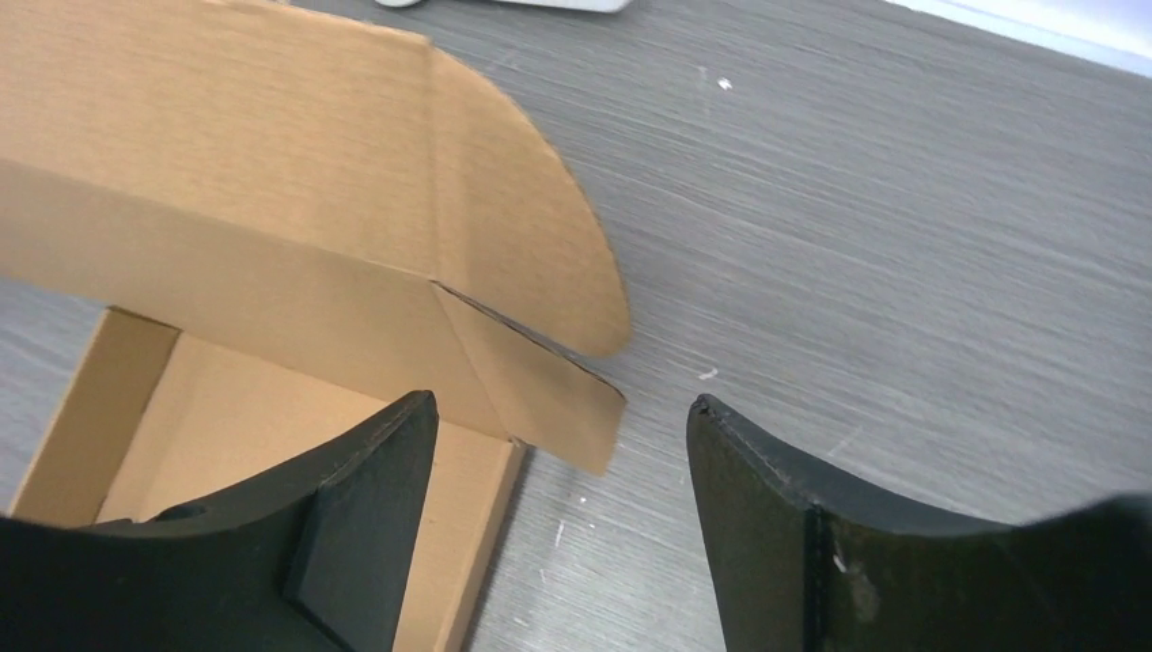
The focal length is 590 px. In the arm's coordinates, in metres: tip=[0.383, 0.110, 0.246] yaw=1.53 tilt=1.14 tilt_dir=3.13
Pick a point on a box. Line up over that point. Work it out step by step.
Box: at (281, 184)
Where the gripper would land: (581, 456)
Error right in the picture: about -0.068 m
Error up in the picture: about 0.053 m
Picture right, in the arm's axes = (cos(yaw), sin(yaw)) = (cos(1.53), sin(1.53)) = (0.041, 0.999)
Picture up, in the arm's axes = (-sin(yaw), cos(yaw)) = (-0.999, 0.041)
Move = error right * picture right + error up * picture up = -0.068 * (0.041, 0.999) + 0.053 * (-0.999, 0.041) = (-0.056, -0.066) m
Goal = tip + move = (0.383, 0.110) + (-0.056, -0.066) = (0.327, 0.044) m
Length of the move = sqrt((-0.056)^2 + (-0.066)^2) = 0.087 m
Lined up to begin with (within 0.02 m)? 0.087 >= 0.02, so no
